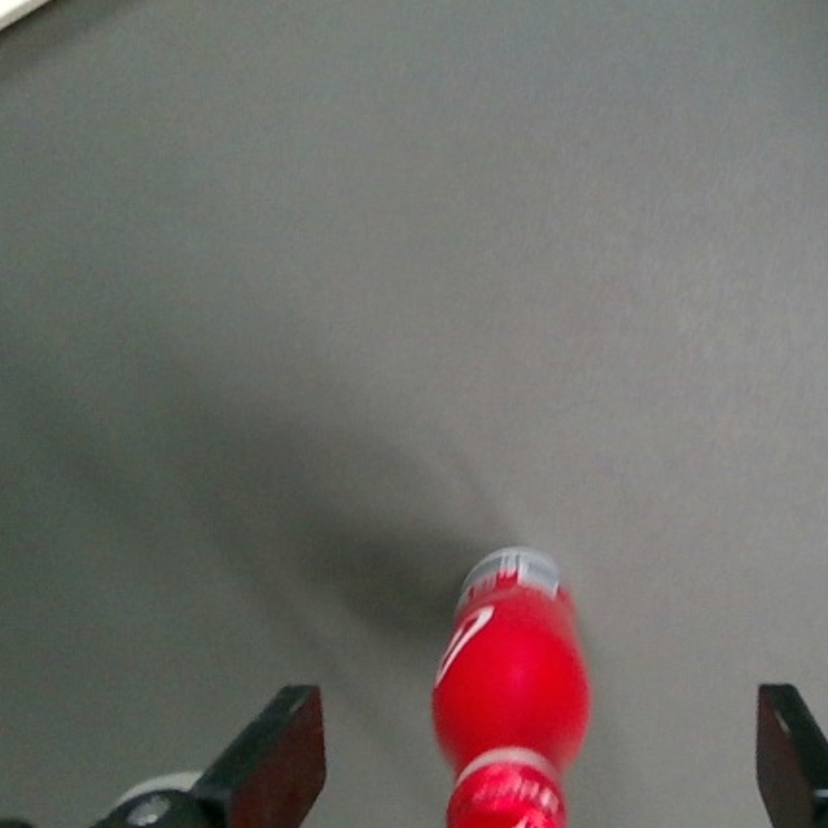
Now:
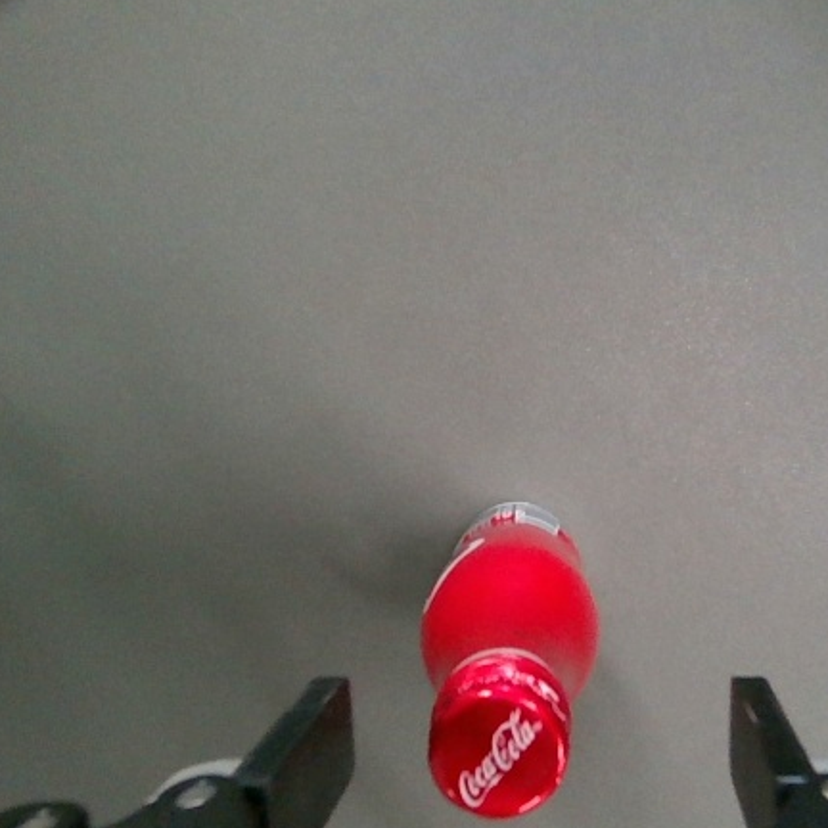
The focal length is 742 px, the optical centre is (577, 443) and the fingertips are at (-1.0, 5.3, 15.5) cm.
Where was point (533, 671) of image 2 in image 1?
[537, 784]
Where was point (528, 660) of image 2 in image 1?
[533, 772]
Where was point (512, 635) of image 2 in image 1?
[516, 733]
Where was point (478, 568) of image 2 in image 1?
[485, 650]
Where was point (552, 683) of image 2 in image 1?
[552, 786]
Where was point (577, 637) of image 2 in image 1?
[573, 719]
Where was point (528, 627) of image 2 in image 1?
[529, 723]
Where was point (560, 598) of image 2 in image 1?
[558, 685]
